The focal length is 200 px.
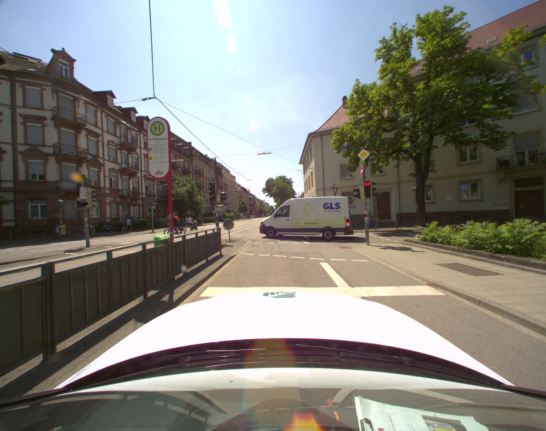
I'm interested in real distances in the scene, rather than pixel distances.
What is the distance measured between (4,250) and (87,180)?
1211cm

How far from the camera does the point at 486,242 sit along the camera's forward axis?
604 centimetres

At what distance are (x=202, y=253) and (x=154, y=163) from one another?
109 inches

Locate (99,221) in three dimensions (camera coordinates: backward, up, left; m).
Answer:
(-24.59, -0.85, 21.37)

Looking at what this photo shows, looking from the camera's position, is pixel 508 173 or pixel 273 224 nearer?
pixel 273 224

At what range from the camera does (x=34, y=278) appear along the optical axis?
5518mm

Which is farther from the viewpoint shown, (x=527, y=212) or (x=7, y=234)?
(x=7, y=234)

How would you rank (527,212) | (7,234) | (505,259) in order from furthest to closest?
1. (7,234)
2. (527,212)
3. (505,259)

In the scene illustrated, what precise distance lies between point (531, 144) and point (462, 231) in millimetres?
15422

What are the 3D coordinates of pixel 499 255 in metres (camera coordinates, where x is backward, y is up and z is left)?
(-5.41, -1.07, -5.89)

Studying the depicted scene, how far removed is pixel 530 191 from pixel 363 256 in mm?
17303

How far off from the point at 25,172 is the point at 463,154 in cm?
4058

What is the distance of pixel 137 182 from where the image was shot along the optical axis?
1246 inches

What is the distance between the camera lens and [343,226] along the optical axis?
11610 mm

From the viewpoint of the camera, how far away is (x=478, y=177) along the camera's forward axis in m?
16.5

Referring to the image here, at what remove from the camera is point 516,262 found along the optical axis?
4988 mm

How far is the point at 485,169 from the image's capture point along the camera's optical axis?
16.2 metres

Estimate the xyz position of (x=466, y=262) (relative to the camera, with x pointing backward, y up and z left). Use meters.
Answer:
(-5.73, -1.34, -5.31)

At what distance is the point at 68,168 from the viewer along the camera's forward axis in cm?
2183

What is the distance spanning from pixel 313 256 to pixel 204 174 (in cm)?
5739

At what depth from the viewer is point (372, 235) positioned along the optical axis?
513 inches

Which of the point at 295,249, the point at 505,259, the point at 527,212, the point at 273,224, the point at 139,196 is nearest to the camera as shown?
the point at 505,259

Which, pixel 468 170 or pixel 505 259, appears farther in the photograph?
pixel 468 170
